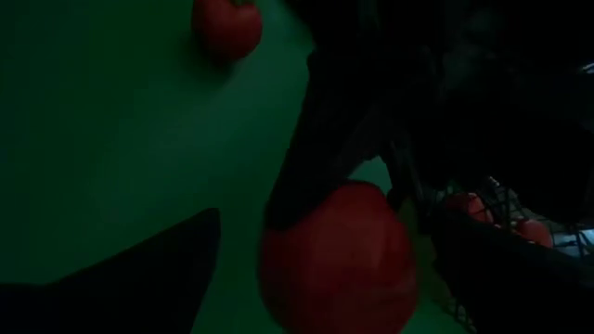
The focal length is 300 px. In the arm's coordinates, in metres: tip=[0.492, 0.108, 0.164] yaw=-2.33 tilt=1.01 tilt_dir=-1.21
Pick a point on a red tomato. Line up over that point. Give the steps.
Red tomato: at (339, 276)
Spot straight below the gripper: (318, 223)
Offset right in the picture ≈ 0.010 m
Offset up in the picture ≈ -0.018 m
Picture right, in the arm's axes = (cos(yaw), sin(yaw)) = (cos(-2.33), sin(-2.33)) = (-0.688, -0.725)
Picture up, in the arm's axes = (-sin(yaw), cos(yaw)) = (0.725, -0.688)
Move = offset right · picture right + offset up · picture up = 0.010 · (-0.688, -0.725) + (-0.018) · (0.725, -0.688) = (-0.020, 0.005) m
New position = tip + move = (0.492, 0.108) + (-0.020, 0.005) = (0.472, 0.113) m
Length of the move = √((-0.020)² + 0.005²) = 0.021 m
Lined up before moving (within 0.02 m)? 0.021 ≥ 0.02, so no
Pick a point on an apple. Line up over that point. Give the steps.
Apple: at (225, 21)
Spot straight below the gripper: (318, 223)
Offset right in the picture ≈ -0.023 m
Offset up in the picture ≈ 0.216 m
Picture right, in the arm's axes = (cos(yaw), sin(yaw)) = (cos(-2.33), sin(-2.33)) = (-0.688, -0.725)
Picture up, in the arm's axes = (-sin(yaw), cos(yaw)) = (0.725, -0.688)
Move = offset right · picture right + offset up · picture up = -0.023 · (-0.688, -0.725) + 0.216 · (0.725, -0.688) = (0.172, -0.132) m
New position = tip + move = (0.492, 0.108) + (0.172, -0.132) = (0.664, -0.024) m
Length of the move = √(0.172² + (-0.132)²) = 0.217 m
Lined up before moving (within 0.02 m)? 0.217 ≥ 0.02, so no
